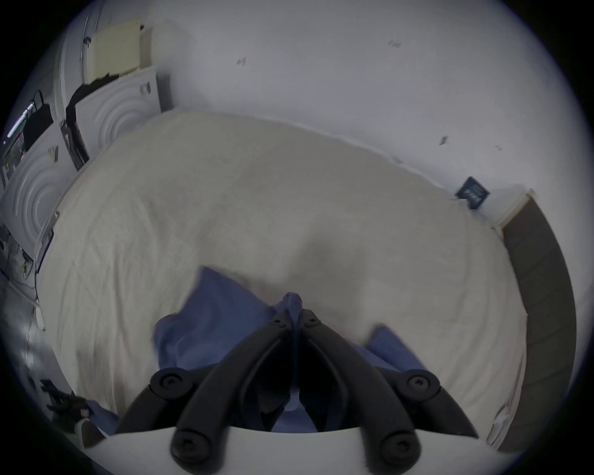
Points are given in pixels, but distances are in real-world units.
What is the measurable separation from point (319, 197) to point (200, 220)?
273 millimetres

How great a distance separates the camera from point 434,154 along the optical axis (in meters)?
0.56

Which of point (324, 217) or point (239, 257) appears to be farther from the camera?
point (324, 217)

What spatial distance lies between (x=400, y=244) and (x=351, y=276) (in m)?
0.17

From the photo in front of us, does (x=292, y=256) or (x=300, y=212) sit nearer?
(x=292, y=256)

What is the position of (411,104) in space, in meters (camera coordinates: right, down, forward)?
(0.453, -0.527, 0.465)

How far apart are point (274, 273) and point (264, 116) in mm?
808

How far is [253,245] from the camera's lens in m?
0.31

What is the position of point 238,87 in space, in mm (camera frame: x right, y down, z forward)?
(-299, -760, 644)

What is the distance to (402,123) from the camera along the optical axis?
1.772 ft

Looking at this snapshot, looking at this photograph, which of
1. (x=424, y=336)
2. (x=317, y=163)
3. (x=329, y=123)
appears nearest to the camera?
(x=424, y=336)

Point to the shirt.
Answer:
(209,315)

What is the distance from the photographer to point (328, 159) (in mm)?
549

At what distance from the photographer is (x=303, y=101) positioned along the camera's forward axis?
0.62 meters

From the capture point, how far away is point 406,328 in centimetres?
25.4

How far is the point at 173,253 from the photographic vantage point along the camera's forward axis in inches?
10.51

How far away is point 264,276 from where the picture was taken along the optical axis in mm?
277

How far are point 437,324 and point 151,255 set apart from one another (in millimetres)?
585
